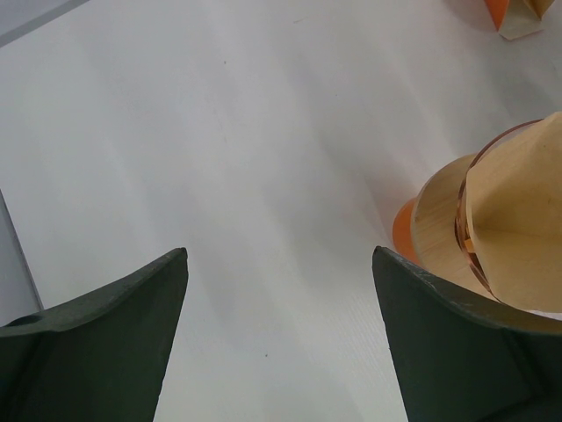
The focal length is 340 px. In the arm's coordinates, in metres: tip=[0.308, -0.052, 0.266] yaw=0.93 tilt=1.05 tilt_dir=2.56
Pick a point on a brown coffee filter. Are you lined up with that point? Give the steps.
Brown coffee filter: pixel (514, 185)
Spot straight below the gripper: (306, 264)
Error right in the image ≈ 0.148 m
Error up in the image ≈ 0.048 m
Image right, in the arm's axes = (cos(yaw), sin(yaw)) = (cos(0.93), sin(0.93)) = (0.598, 0.802)
Image up, in the arm's axes = (-sin(yaw), cos(yaw)) = (-0.802, 0.598)
Move = error right * image right + error up * image up = 0.148 * (0.598, 0.802) + 0.048 * (-0.802, 0.598) = (0.050, 0.147) m
New position = tip + move = (0.308, -0.052) + (0.050, 0.147) = (0.358, 0.095) m
Length of the move = sqrt(0.050^2 + 0.147^2) = 0.155 m
Lined up (within 0.02 m)? 0.155 >= 0.02, so no
